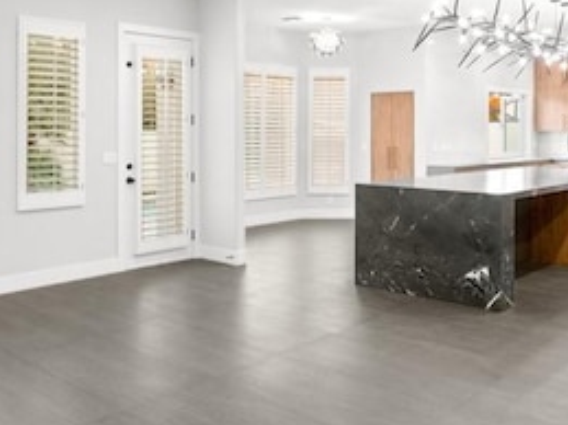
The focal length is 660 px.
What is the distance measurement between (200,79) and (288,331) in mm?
3511

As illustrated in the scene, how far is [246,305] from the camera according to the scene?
5.56 metres

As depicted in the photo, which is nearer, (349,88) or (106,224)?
(106,224)

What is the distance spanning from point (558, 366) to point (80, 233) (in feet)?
14.0

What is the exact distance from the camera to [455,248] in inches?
222

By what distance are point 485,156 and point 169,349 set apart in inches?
317

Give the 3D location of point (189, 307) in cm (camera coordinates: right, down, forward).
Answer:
(-79, 76, 544)

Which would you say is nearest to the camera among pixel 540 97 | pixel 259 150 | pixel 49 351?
pixel 49 351

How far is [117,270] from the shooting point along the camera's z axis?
21.8 feet

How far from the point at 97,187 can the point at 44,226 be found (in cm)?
67

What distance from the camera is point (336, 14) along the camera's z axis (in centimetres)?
892

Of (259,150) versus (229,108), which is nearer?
(229,108)

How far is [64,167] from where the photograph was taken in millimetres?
6108

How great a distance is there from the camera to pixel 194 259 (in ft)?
24.3

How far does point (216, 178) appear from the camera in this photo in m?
7.22

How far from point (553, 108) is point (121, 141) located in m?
8.71

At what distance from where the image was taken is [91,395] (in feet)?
12.0

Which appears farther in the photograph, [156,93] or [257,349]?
[156,93]

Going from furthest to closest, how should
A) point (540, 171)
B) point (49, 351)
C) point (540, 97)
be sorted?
point (540, 97) > point (540, 171) > point (49, 351)

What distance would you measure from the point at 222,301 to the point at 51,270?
1.72 metres

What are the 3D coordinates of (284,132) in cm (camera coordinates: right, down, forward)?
(-3, -134, 1061)

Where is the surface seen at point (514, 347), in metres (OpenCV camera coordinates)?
(1.51, 0.87, 4.59)

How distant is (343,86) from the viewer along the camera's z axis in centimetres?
1086
